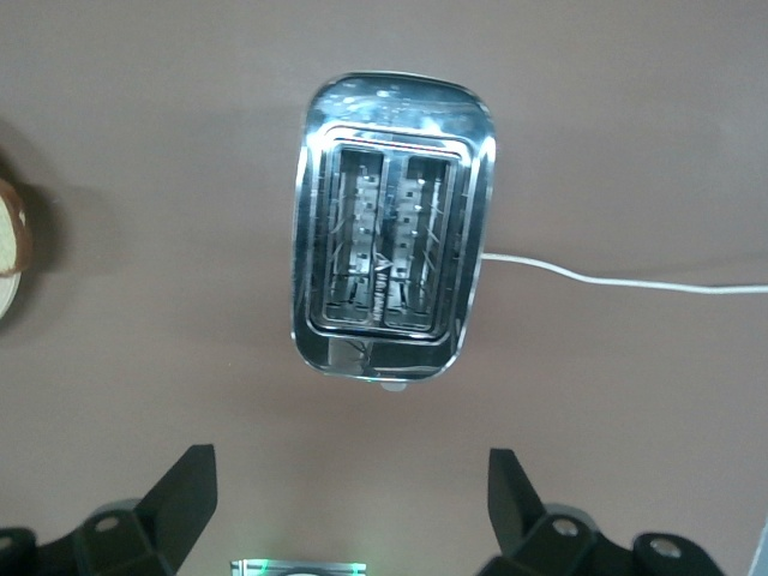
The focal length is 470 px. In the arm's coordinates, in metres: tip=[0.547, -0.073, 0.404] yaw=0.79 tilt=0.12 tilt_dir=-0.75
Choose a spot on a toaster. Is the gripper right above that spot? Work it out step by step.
Toaster: pixel (390, 282)
Where the gripper would land: (370, 297)
Offset right in the image ≈ 0.017 m
Offset up in the image ≈ 0.013 m
Image right, in the arm's axes = (cos(yaw), sin(yaw)) = (cos(0.79), sin(0.79)) = (0.704, 0.710)
Image up, in the arm's axes = (-sin(yaw), cos(yaw)) = (-0.710, 0.704)
Move = offset right × image right + offset up × image up = 0.017 × (0.704, 0.710) + 0.013 × (-0.710, 0.704) = (0.003, 0.021) m
New position = tip + move = (0.547, -0.073) + (0.003, 0.021) = (0.550, -0.052) m
Length of the move = √(0.003² + 0.021²) = 0.021 m
Lined up (within 0.02 m)? 0.021 ≥ 0.02, so no
